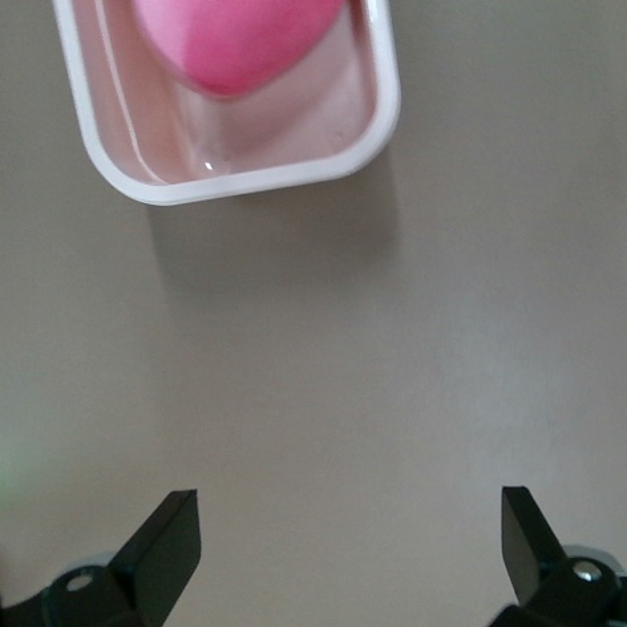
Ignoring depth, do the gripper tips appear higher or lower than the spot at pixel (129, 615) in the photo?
Higher.
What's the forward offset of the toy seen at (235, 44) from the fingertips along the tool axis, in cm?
25.4 centimeters.
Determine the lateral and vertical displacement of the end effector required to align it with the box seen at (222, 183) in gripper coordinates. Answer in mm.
Left by 104 millimeters; up by 126 millimeters.
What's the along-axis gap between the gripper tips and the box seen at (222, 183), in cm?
22.5 centimeters.
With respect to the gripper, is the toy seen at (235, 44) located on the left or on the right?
Left.
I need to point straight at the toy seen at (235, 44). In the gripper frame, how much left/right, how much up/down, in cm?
Left by 10.0 centimeters; up by 23.4 centimeters.
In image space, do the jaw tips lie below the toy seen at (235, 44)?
Yes.
